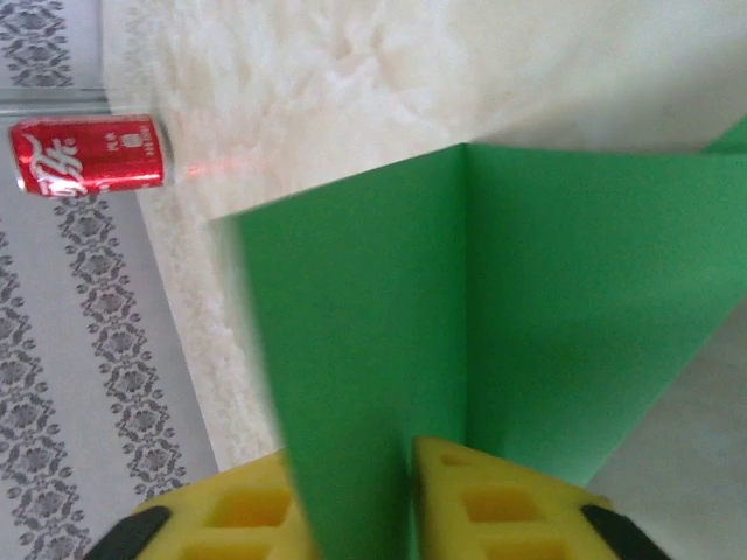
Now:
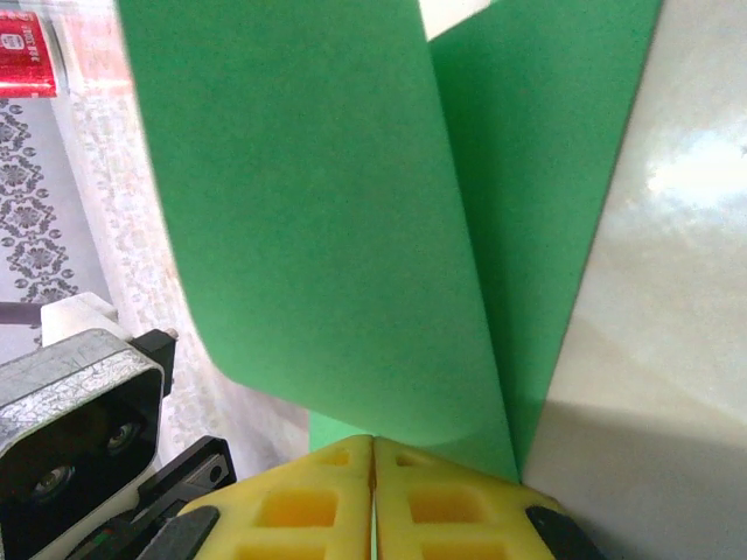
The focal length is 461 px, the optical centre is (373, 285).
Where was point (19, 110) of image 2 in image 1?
[105, 205]
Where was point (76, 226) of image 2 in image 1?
[154, 309]
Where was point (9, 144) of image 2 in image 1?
[96, 236]
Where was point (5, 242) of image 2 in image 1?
[90, 328]
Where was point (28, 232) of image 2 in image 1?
[111, 318]
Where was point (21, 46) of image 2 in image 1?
[139, 143]
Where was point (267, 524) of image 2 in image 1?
on the gripper
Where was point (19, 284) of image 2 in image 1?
[102, 369]
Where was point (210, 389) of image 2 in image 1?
hidden
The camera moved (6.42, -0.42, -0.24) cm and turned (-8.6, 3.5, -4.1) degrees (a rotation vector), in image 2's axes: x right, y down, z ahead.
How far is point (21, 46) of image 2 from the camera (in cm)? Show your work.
In image 1: (139, 143)
Lens distortion: small
With the camera's turn undone = (139, 143) rotated by (8.6, -3.5, 4.1) degrees = (100, 37)
Shift in x = 100 − 21 = 79 px
Pixels from centre = 100 − 373 = -273 px
Depth = (focal length × move right − pixels from centre × move ahead) / shift = (461 × 6.42 − (-273) × (-0.24)) / 79 = (2959.62 − 65.52) / 79 = 2894.1 / 79 = 36.6 cm
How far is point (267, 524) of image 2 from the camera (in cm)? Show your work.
In image 1: it moves with the camera, so can't triangulate
Depth ≈ 6.4 cm
